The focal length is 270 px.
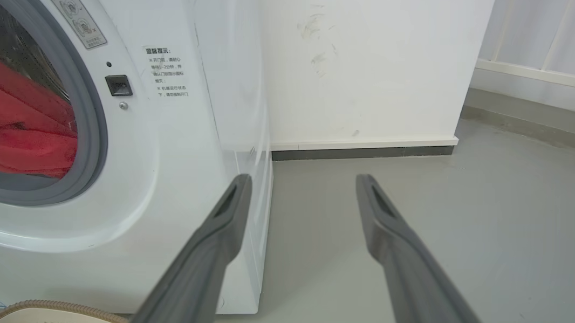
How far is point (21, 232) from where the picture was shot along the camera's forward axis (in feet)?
1.431

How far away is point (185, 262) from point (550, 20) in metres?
1.604

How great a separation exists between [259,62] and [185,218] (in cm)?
45.6

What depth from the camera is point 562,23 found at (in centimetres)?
101.3

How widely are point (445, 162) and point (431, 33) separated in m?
0.463

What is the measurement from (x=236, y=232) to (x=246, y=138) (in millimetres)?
393

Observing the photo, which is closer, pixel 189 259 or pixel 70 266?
pixel 189 259

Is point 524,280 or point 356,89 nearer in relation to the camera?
point 524,280

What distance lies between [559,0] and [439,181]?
931 mm

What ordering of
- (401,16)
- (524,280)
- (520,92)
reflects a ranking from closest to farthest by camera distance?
1. (524,280)
2. (401,16)
3. (520,92)

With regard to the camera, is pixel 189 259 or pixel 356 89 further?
pixel 356 89

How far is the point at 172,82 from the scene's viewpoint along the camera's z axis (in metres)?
0.271

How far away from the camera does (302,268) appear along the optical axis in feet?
2.114

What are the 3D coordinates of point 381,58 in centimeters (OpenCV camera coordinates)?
(30.2, -33.1, 84.5)

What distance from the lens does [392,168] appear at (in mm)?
964

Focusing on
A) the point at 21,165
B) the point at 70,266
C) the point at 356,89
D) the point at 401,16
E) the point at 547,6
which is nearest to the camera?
the point at 21,165

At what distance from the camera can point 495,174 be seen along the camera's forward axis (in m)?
0.896

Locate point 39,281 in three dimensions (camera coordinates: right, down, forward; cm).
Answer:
(-45.1, 21.8, 48.2)

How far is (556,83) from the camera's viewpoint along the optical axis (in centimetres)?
113.0

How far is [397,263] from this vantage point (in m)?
0.075

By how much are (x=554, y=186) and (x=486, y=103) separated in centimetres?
61.3

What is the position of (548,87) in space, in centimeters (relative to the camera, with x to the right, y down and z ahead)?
(128.3, -36.6, 121.7)

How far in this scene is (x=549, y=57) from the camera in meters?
1.085
